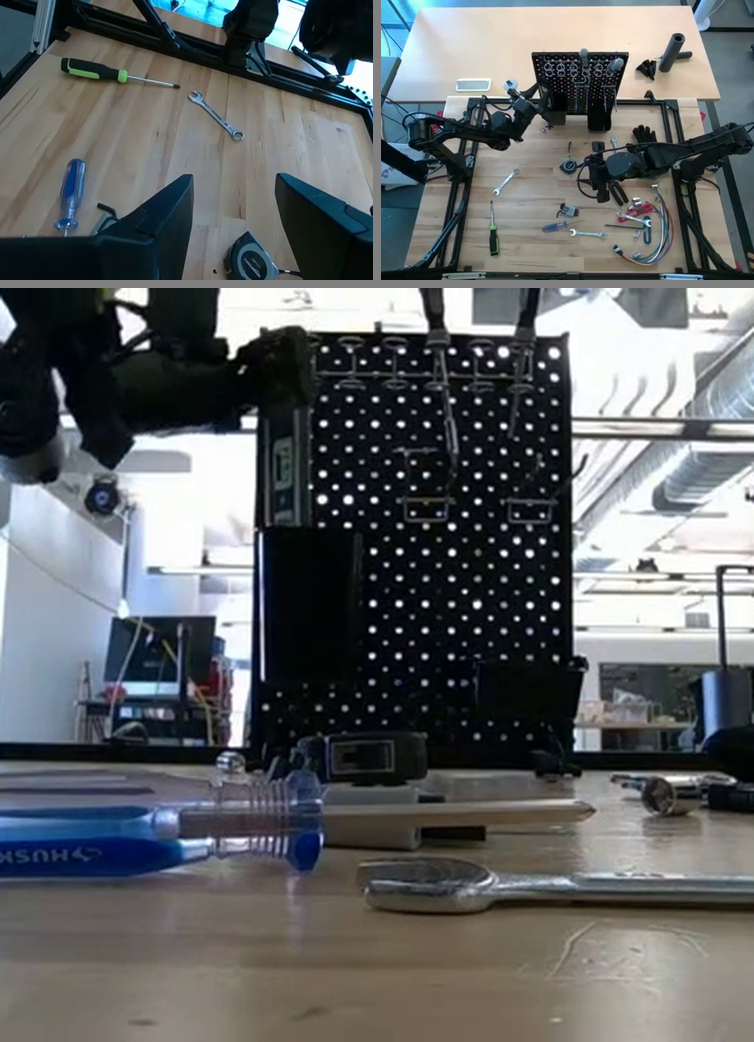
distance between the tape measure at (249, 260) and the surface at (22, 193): 30.0 centimetres
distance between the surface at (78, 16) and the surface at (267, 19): 38.0 centimetres
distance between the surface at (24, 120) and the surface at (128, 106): 15.4 centimetres
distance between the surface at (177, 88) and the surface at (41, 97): 23.5 centimetres
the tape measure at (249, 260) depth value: 30.9 centimetres
